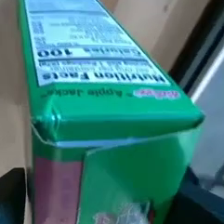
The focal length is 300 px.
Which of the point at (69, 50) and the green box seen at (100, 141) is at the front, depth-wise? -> The green box seen at (100, 141)
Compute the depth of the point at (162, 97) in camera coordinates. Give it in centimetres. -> 7.6 centimetres
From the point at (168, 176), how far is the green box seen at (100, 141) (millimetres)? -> 23 millimetres
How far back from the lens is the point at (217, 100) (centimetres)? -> 155.8 centimetres
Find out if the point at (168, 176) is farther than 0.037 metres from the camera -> Yes
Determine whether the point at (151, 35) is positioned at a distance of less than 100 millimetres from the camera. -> No
